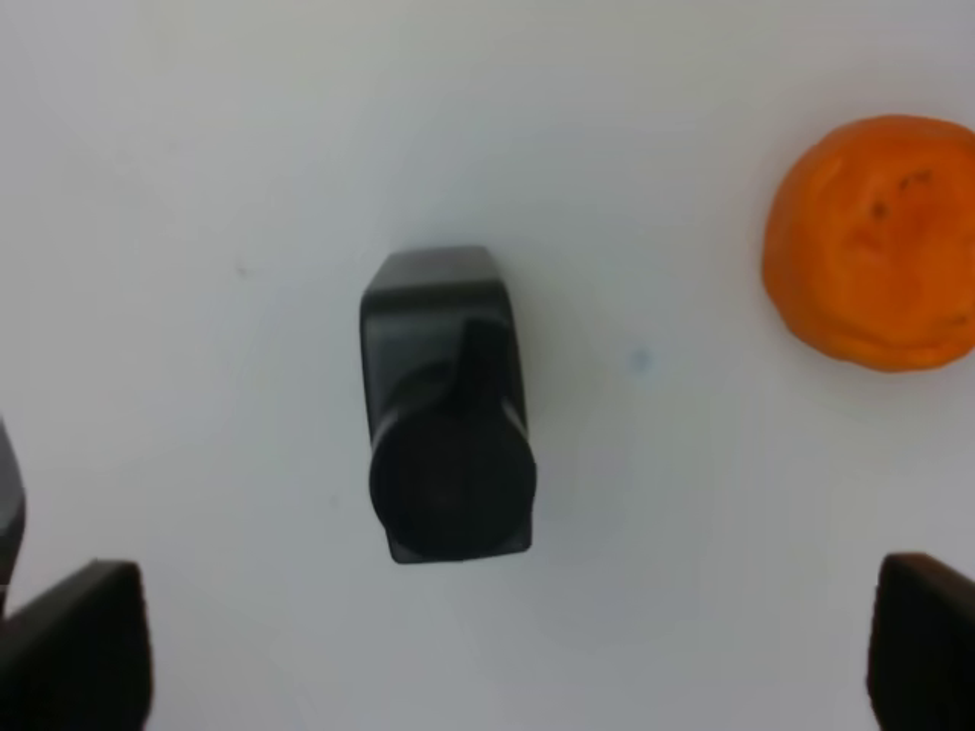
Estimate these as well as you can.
To keep the orange tangerine at [872, 242] from colliding with the dark green pump bottle at [450, 413], which sideways direction in the image should it not be moved, right or left?
=> left
To reach the dark green pump bottle at [450, 413] starting at the orange tangerine at [872, 242], which would be the wrong way to move in the image, right or left?
=> right
